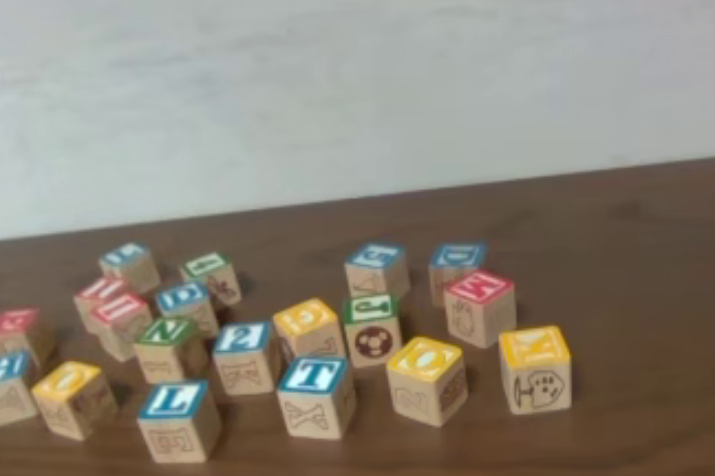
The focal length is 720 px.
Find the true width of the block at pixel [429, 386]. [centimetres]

3.9 cm.

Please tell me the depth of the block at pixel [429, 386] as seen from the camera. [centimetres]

35.1 cm.

